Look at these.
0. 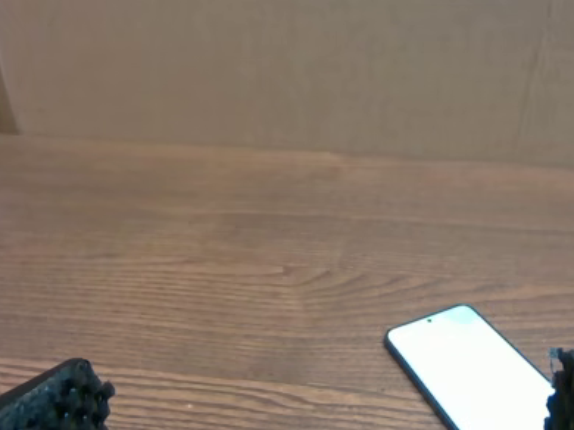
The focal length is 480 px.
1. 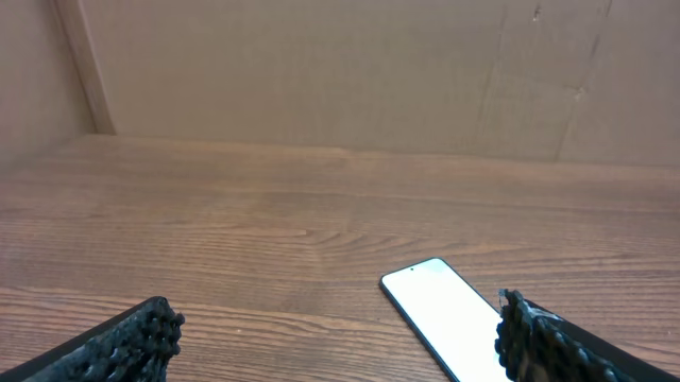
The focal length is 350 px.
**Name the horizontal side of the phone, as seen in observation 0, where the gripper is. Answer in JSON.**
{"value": "left"}

